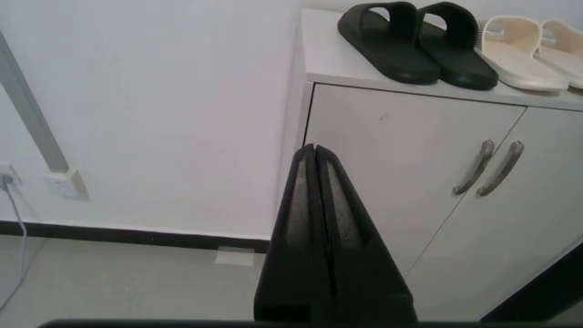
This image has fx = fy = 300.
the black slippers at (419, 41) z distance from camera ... 33 cm.
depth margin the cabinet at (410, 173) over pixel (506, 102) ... 6 cm.
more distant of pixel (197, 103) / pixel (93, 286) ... Pixel (93, 286).
